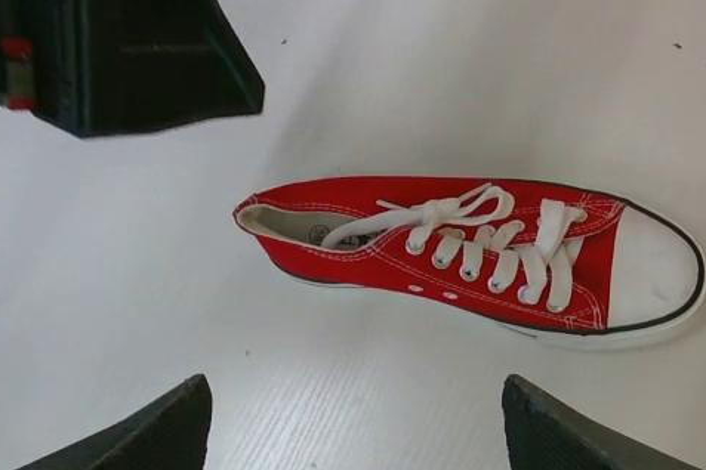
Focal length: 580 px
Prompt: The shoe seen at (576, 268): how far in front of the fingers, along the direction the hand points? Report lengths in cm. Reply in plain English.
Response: Still 12.3 cm.

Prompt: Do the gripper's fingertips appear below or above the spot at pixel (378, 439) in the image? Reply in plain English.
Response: In the image, the gripper's fingertips are above the spot at pixel (378, 439).

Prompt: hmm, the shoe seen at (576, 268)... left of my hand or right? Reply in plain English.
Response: Right, no doubt.

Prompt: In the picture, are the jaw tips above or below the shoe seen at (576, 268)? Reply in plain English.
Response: In the picture, the jaw tips are below the shoe seen at (576, 268).

